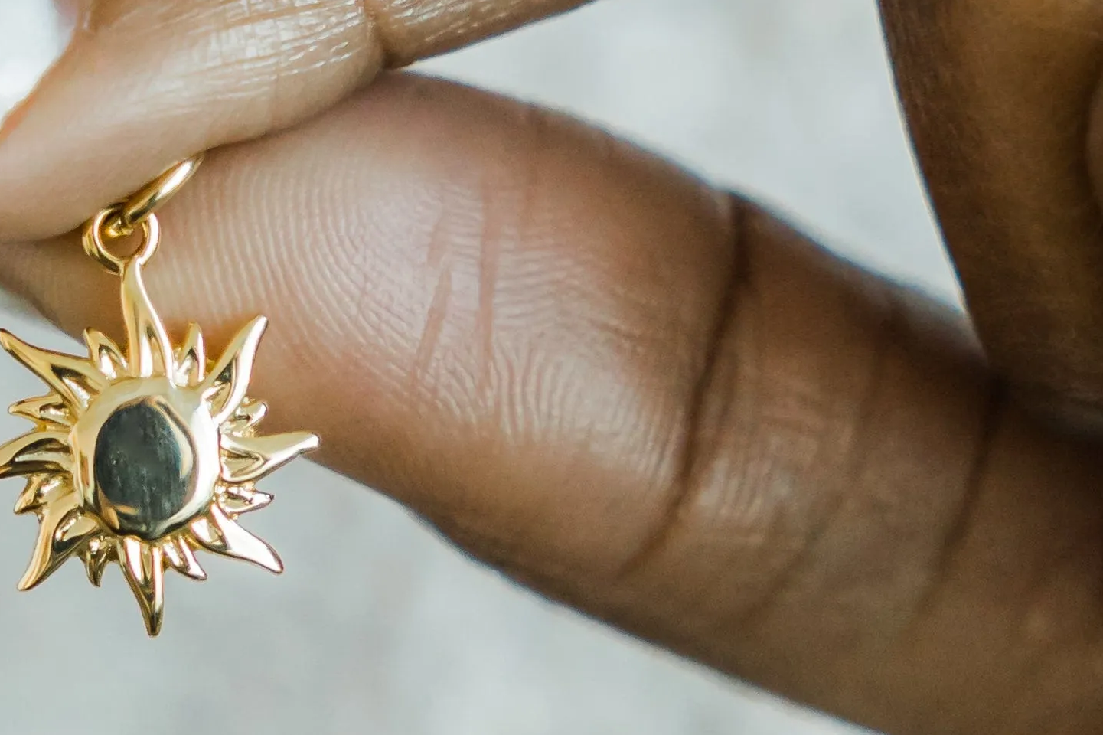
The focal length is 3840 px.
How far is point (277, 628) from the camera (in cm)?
26.9
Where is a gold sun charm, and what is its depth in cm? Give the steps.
Location: (140, 434)
Edge pixels: (145, 619), (162, 171)
Span in the image = √((162 - 145)² + (619 - 171)²) = 448 px
Real span ≈ 2.1 cm
Depth = focal length × real span / span in the image = 3840 × 2.1 / 448 = 18.0 cm
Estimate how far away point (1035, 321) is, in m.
0.17
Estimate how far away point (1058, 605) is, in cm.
20.0
